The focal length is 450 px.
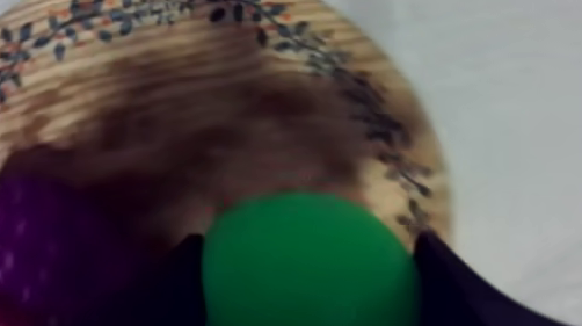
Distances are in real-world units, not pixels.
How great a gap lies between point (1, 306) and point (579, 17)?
0.365 metres

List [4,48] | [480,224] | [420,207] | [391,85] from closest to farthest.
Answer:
[4,48], [391,85], [420,207], [480,224]

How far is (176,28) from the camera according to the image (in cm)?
18.7

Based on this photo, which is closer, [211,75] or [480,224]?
[211,75]

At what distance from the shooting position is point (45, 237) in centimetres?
15.8

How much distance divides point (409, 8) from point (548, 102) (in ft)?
0.382

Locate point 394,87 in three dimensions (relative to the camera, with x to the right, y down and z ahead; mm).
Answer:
(50, -37, 213)

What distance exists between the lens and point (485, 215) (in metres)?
0.258

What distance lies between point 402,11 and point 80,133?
16.7 centimetres

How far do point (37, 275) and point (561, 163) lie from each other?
1.008 feet

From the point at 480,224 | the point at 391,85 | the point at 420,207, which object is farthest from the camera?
the point at 480,224

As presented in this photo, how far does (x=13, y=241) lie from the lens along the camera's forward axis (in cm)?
15.4

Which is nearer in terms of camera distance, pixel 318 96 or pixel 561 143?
pixel 318 96

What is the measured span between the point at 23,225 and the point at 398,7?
0.648 ft

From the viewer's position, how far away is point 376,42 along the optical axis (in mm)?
213

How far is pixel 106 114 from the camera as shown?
193 mm

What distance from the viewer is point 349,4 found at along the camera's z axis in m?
0.205

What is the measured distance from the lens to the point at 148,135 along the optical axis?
20.1 cm

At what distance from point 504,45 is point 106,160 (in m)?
0.221

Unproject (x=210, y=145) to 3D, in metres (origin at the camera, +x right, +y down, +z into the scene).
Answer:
(-0.038, -0.008, 0.209)

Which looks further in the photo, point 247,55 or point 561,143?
point 561,143

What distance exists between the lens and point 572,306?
0.309 meters

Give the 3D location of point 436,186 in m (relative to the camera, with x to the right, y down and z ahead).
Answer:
(0.077, 0.013, 0.231)
